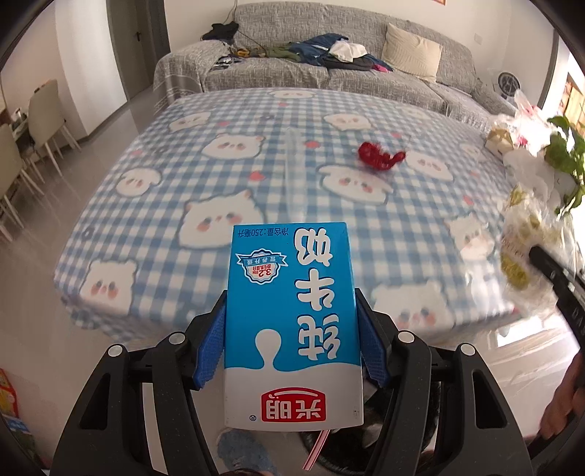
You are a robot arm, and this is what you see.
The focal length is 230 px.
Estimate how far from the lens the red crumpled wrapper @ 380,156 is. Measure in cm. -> Roughly 28.9 centimetres.
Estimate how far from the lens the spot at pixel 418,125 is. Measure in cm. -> Roughly 42.4 centimetres.
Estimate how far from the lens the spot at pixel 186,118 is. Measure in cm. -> Roughly 41.8 centimetres.
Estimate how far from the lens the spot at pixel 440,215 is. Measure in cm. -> Roughly 26.2 centimetres.
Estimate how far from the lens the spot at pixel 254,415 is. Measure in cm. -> Roughly 7.6 centimetres.
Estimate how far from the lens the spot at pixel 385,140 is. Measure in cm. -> Roughly 36.4 centimetres.
